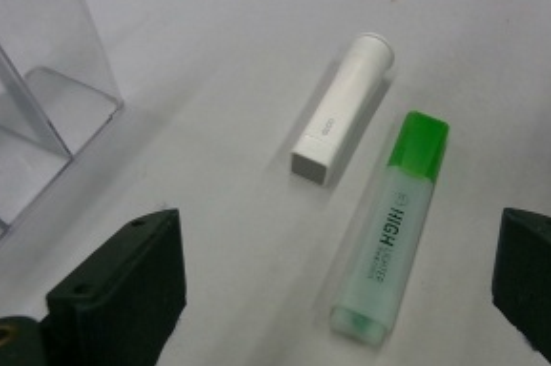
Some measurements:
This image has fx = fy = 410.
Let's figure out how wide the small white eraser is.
2.0 cm wide.

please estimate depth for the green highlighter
The green highlighter sits about 16.2 cm away.

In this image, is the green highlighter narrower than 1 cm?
No.

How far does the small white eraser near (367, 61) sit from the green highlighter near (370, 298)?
Looks like 12.3 cm.

